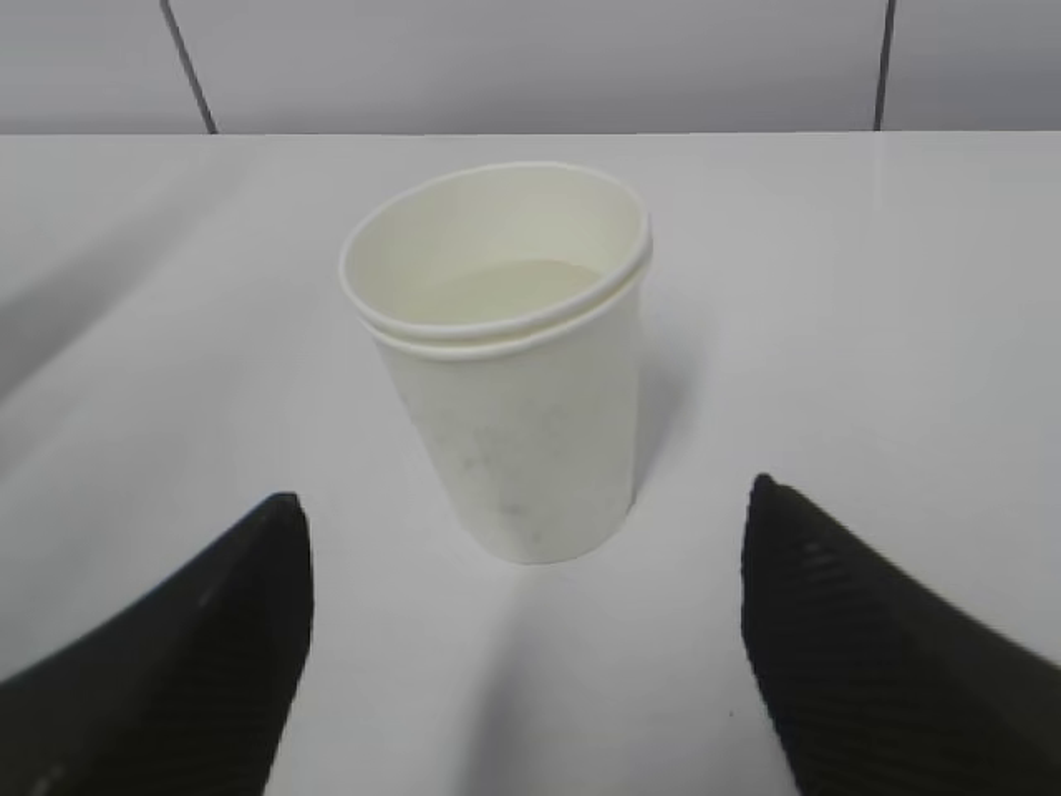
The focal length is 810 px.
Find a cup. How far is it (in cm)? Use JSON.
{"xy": [508, 357], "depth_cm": 16.9}
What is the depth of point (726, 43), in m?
0.42
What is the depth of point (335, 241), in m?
0.40
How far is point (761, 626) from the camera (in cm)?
11.0
